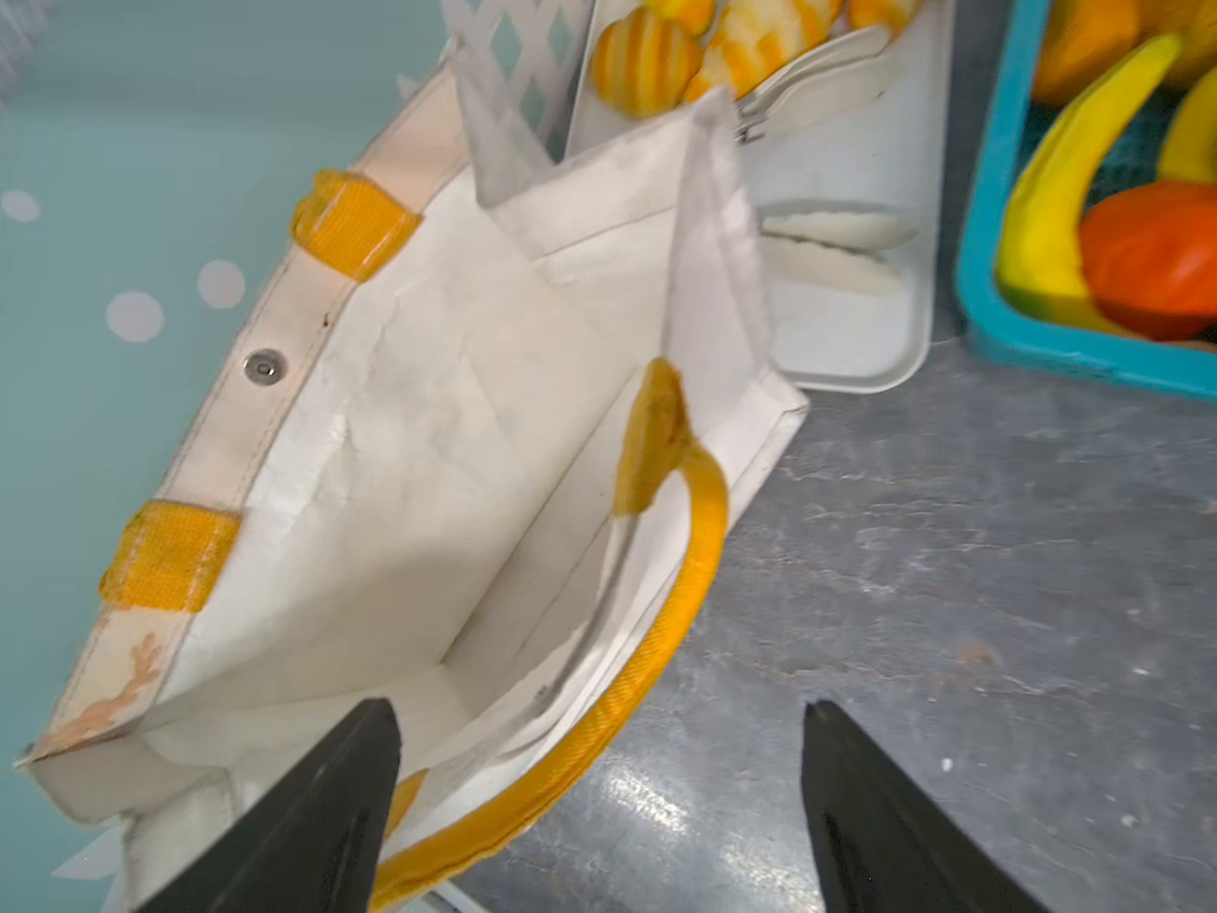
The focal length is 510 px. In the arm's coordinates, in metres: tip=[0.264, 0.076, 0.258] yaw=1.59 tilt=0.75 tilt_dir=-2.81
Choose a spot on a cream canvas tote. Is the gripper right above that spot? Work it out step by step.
Cream canvas tote: at (446, 474)
Spot straight below the gripper: (697, 619)
Offset right in the image ≈ -0.130 m
Offset up in the image ≈ 0.081 m
Image right, in the arm's axes = (cos(yaw), sin(yaw)) = (cos(1.59), sin(1.59)) = (-0.019, 1.000)
Image up, in the arm's axes = (-sin(yaw), cos(yaw)) = (-1.000, -0.019)
Move = offset right × image right + offset up × image up = -0.130 × (-0.019, 1.000) + 0.081 × (-1.000, -0.019) = (-0.079, -0.132) m
New position = tip + move = (0.264, 0.076) + (-0.079, -0.132) = (0.185, -0.056) m
Distance to move = √((-0.079)² + (-0.132)²) = 0.154 m
Lined up (within 0.02 m)? 0.154 ≥ 0.02, so no
